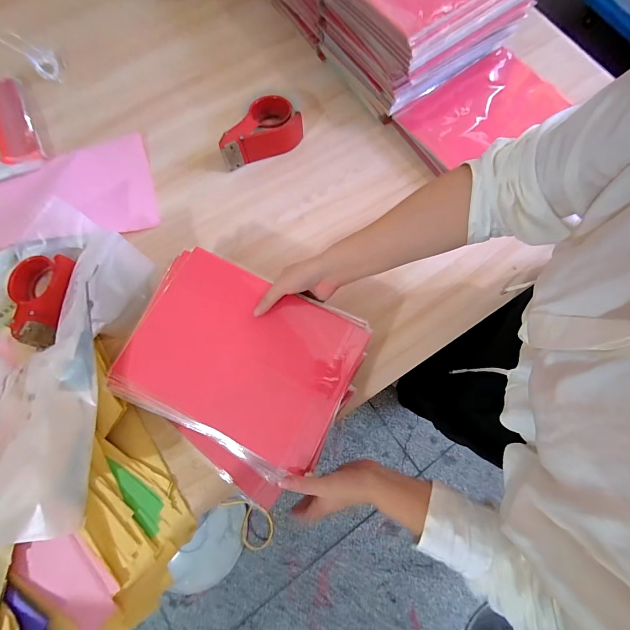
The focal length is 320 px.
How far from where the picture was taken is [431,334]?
0.524 meters

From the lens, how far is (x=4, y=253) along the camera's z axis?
1.759ft

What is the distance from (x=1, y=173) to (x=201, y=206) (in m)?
0.388

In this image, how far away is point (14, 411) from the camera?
1.472 ft

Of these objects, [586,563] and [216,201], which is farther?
[216,201]

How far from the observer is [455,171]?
0.337 m

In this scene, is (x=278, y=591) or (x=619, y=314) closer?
(x=619, y=314)

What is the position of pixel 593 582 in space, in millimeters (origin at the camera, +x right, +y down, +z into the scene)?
(181, 172, 206)

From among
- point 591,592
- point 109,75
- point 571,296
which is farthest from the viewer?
point 109,75

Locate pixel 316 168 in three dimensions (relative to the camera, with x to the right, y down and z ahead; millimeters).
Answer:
(4, -289, 607)

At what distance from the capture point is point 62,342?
427mm

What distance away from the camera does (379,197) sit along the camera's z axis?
57.9cm

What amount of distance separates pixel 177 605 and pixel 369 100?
63.08 inches

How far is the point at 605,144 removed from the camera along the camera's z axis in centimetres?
21.7

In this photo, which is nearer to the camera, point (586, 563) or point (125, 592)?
point (586, 563)

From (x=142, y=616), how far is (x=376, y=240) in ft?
1.924

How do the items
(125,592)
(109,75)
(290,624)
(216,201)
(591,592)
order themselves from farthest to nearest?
(290,624) → (109,75) → (216,201) → (125,592) → (591,592)

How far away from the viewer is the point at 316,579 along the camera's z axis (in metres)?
1.144

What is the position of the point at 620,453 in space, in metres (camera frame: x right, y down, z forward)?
(0.190, 0.085, 0.194)

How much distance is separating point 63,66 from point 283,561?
1.523 metres

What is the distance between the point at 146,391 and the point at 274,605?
1.129 meters

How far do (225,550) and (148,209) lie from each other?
3.801 ft

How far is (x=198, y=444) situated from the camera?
0.487 metres
